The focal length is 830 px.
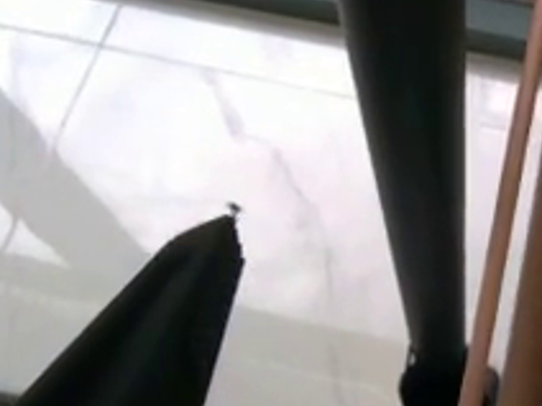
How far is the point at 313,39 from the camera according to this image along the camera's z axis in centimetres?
129.9

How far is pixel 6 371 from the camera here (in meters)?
1.172

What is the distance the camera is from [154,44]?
52.91 inches

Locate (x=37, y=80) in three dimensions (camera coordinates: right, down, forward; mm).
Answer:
(-329, -178, 1354)

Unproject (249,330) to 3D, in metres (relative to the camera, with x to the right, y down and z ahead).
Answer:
(-0.024, 0.170, 1.132)

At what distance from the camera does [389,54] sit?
0.141m

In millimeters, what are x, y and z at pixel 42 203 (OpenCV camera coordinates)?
(-305, 3, 1267)

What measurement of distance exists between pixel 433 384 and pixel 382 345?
79.9 cm

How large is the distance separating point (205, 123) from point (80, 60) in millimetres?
223

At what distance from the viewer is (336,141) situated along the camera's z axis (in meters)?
1.223

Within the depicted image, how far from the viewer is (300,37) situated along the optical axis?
1.305 metres

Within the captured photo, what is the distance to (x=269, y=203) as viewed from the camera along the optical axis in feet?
3.947

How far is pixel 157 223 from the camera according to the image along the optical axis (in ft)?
4.017

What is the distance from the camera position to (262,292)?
3.776ft
